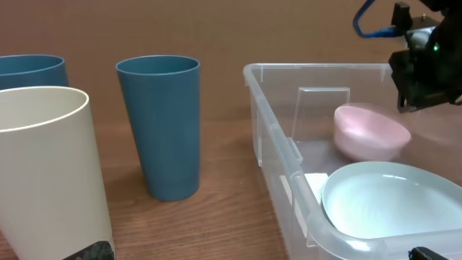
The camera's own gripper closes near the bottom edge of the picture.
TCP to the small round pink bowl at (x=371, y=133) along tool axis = 32 cm
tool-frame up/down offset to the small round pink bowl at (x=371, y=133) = 9 cm down
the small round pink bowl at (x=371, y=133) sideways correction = 16 cm to the right
